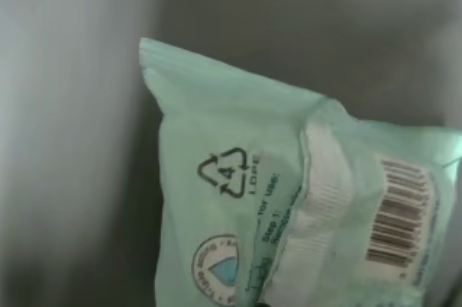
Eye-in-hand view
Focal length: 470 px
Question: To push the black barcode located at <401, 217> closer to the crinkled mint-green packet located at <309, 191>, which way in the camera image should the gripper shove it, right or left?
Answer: left

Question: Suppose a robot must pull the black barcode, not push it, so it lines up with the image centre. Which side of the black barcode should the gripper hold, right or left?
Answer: left

